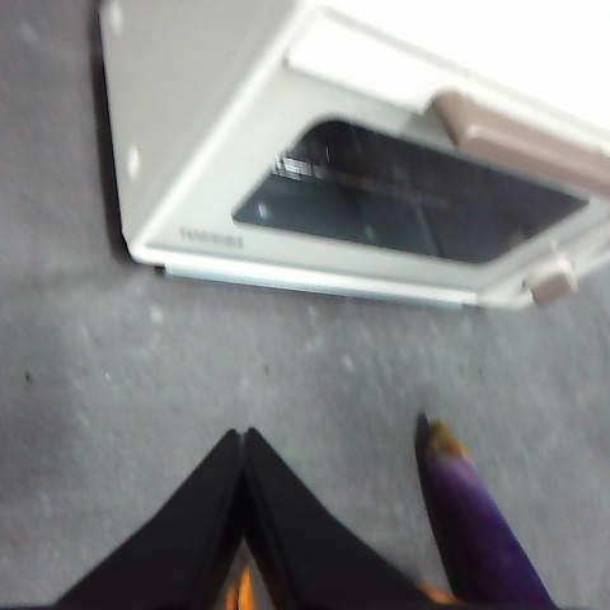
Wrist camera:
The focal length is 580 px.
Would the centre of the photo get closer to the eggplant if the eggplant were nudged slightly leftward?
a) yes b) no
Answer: a)
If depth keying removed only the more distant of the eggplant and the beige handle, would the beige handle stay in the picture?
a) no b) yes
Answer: b)
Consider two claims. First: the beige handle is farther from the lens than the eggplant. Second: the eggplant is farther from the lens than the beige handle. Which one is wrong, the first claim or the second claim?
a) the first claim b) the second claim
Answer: a)
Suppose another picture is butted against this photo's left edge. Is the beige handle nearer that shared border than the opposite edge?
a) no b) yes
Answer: a)
